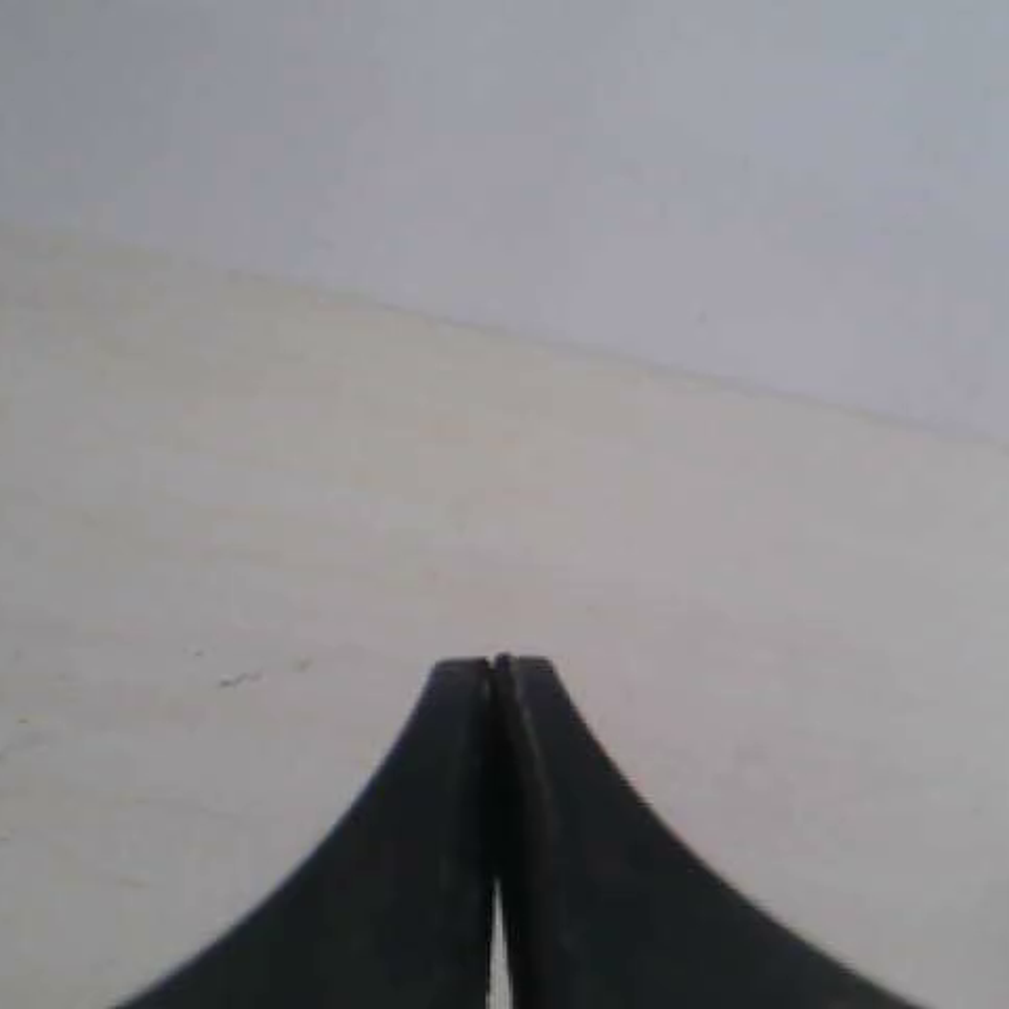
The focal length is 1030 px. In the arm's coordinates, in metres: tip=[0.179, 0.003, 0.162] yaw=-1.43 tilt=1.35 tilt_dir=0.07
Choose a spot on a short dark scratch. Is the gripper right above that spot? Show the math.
Short dark scratch: at (244, 677)
Where the gripper would land: below the picture
Gap right in the picture ≈ -0.030 m
Gap up in the picture ≈ 0.185 m
Picture right, in the arm's axes = (cos(yaw), sin(yaw)) = (cos(-1.43), sin(-1.43)) = (0.140, -0.990)
Picture up, in the arm's axes = (-sin(yaw), cos(yaw)) = (0.990, 0.140)
Move = gap right × picture right + gap up × picture up = -0.030 × (0.140, -0.990) + 0.185 × (0.990, 0.140) = (0.179, 0.056) m
Target = tip + move = (0.179, 0.003) + (0.179, 0.056) = (0.358, 0.059) m
Length of the move = √(0.179² + 0.056²) = 0.188 m
Lined up (within 0.02 m)? 0.188 ≥ 0.02, so no
